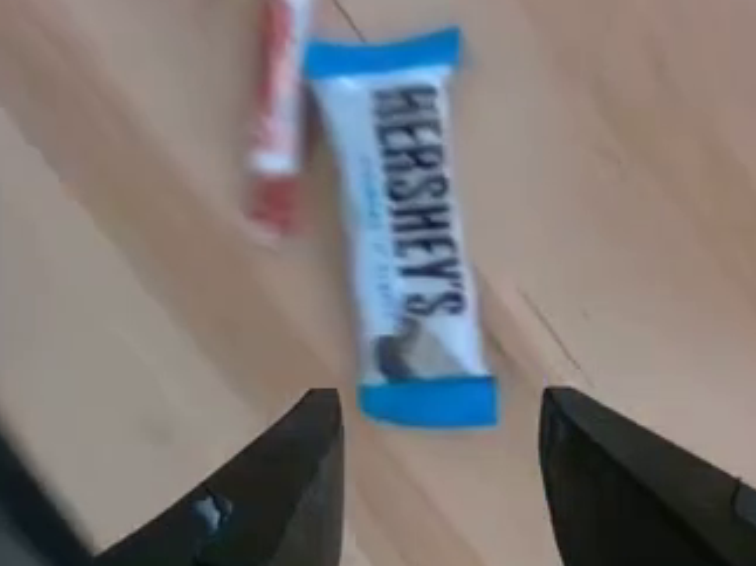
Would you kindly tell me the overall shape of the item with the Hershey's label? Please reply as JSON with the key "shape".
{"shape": "elongated rectangle"}
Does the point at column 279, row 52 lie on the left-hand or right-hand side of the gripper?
left
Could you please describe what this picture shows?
A Hershey's bar in a blue and white wrapper lies on a light wooden surface beside a partly visible red and white packet, with two dark gripper fingers at the bottom edge.
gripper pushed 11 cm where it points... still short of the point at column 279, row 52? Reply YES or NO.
NO
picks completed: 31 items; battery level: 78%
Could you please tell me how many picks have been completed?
31 items
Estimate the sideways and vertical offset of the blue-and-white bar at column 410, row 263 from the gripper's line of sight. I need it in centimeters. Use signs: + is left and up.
+0.6, +0.4
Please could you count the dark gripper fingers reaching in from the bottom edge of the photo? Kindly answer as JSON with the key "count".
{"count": 2}
